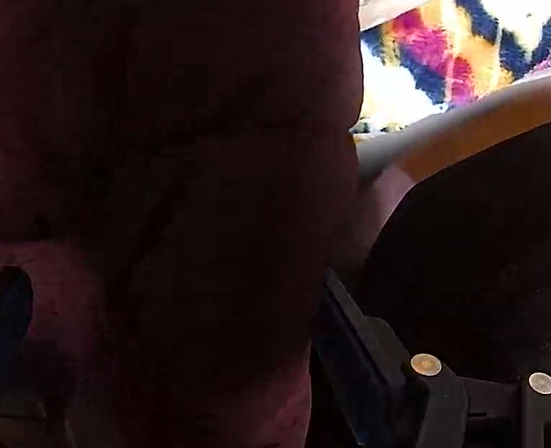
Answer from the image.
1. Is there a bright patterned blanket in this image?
Yes.
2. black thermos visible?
No.
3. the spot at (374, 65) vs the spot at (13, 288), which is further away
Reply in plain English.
Comparing the spot at (374, 65) with the spot at (13, 288), the object at greater depth is the spot at (374, 65).
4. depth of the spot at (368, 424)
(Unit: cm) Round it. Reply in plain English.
From where the picture was taken, the spot at (368, 424) is about 8 centimetres away.
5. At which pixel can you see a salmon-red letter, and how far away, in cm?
I can't find the salmon-red letter in this picture.
